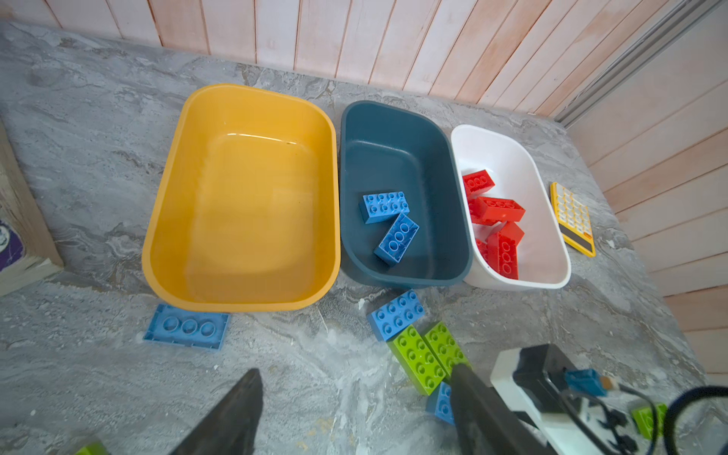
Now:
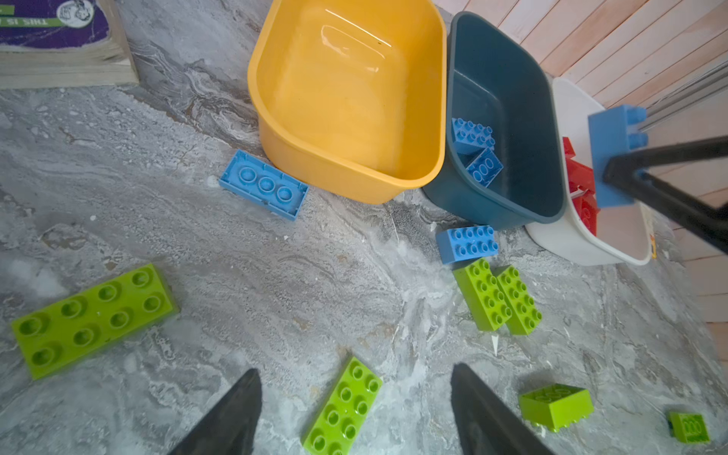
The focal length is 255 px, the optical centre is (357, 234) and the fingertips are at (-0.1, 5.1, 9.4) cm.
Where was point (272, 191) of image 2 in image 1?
[196, 329]
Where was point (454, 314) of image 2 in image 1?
[391, 385]
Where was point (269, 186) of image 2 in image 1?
[193, 326]
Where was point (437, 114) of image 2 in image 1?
[332, 218]
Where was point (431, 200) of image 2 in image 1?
[355, 279]
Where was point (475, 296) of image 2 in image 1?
[407, 365]
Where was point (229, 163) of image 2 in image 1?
[152, 318]
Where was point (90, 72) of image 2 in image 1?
[15, 281]
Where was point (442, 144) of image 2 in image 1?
[337, 250]
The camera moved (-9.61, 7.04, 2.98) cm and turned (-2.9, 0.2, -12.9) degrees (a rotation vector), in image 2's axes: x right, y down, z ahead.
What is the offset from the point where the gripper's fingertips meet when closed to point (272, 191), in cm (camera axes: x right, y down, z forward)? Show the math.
Match in image 1: (196, 329)
Lens distortion: small
With the camera's turn undone = (196, 329) rotated by (2.9, -0.2, 12.9) degrees = (181, 277)
Disparity in x = 181 - 272 = -91 px
Pixels from centre = 181 - 357 = -176 px
Depth = (focal length · move right - pixels from centre · move ahead) / disparity = (255 · (-9.61) - (-176) · 2.98) / (-91) = (-2450.55 - (-524.48)) / (-91) = -1926.07 / (-91) = 21.2 cm
Right of the camera ≈ -7.0 cm
Down from the camera ≈ -3.4 cm
From the fingertips = (right, down, depth) - fingertips = (-7.0, -3.4, 21.2) - (-0.1, 5.1, 9.4) = (-6.9, -8.5, 11.8) cm
Is that point where the fingertips would close? no
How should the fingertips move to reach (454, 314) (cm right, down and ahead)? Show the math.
Match in image 1: (391, 385)
Lens distortion: small
With the camera's turn undone = (391, 385) rotated by (2.9, -0.2, 12.9) degrees = (357, 372)
Disparity in x = 357 - 454 = -97 px
Pixels from centre = 357 - 357 = 0 px
Depth = (focal length · move right - pixels from centre · move ahead) / disparity = (255 · (-9.61) - 0 · 2.98) / (-97) = (-2450.55 - 0) / (-97) = -2450.55 / (-97) = 25.3 cm
Right of the camera ≈ 9.6 cm
Down from the camera ≈ 7.5 cm
From the fingertips = (right, down, depth) - fingertips = (9.6, 7.5, 25.3) - (-0.1, 5.1, 9.4) = (9.7, 2.4, 15.9) cm
Is that point where the fingertips would close? no
